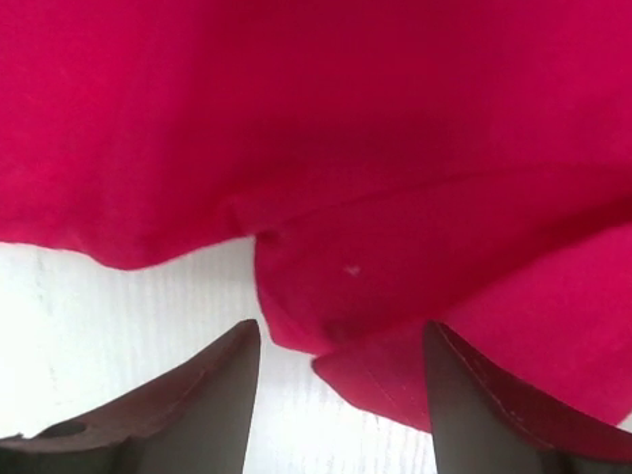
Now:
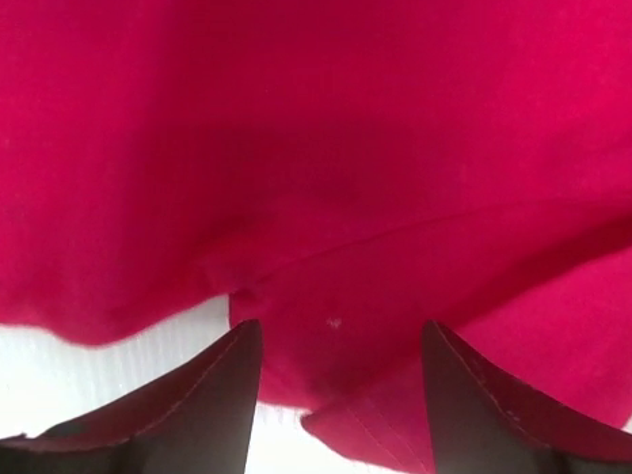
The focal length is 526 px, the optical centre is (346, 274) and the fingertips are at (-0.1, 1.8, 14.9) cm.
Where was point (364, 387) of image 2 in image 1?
[376, 336]
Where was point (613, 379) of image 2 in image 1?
[631, 355]
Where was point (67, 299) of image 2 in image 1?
[106, 226]
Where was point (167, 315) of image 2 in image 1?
[196, 247]
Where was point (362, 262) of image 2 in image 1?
[384, 214]
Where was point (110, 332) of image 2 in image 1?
[143, 258]
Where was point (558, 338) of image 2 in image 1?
[577, 307]
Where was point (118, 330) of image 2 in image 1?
[151, 257]
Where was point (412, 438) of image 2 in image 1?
[419, 388]
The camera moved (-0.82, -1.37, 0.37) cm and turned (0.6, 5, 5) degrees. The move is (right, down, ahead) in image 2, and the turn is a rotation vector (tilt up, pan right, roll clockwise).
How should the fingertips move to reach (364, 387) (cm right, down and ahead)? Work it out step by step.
Same point in image 1: (376, 336)
Lens distortion: small
Without the rotation = (376, 336) rotated by (-0.6, -5, -5) degrees = (336, 341)
Shift in y = 341 - 387 = -46 px
Pixels from centre = 341 - 274 = 67 px
Depth = (focal length * move down - pixels from centre * move ahead) / shift = (526 * (-1.37) - 67 * 0.37) / (-46) = (-720.62 - 24.79) / (-46) = -745.41 / (-46) = 16.2 cm
Right of the camera = (x - centre x) * depth / focal length = (364 - 346) * 16.2 / 526 = 0.6 cm
Down from the camera = (y - centre y) * depth / focal length = (387 - 274) * 16.2 / 526 = 3.5 cm
Offset = (right, down, depth) - fingertips = (0.6, 3.5, 16.2) - (-0.1, 1.8, 14.9) = (0.7, 1.7, 1.3) cm
Between the fingers? no
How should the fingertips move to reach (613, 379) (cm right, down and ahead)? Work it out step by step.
Same point in image 1: (631, 355)
Lens distortion: small
Without the rotation = (631, 355) rotated by (-0.6, -5, -5) degrees = (580, 335)
Shift in y = 335 - 379 = -44 px
Pixels from centre = 335 - 274 = 61 px
Depth = (focal length * move down - pixels from centre * move ahead) / shift = (526 * (-1.37) - 61 * 0.37) / (-44) = (-720.62 - 22.57) / (-44) = -743.19 / (-44) = 16.9 cm
Right of the camera = (x - centre x) * depth / focal length = (613 - 346) * 16.9 / 526 = 8.6 cm
Down from the camera = (y - centre y) * depth / focal length = (379 - 274) * 16.9 / 526 = 3.4 cm
Offset = (right, down, depth) - fingertips = (8.6, 3.4, 16.9) - (-0.1, 1.8, 14.9) = (8.7, 1.6, 2.0) cm
Between the fingers? no
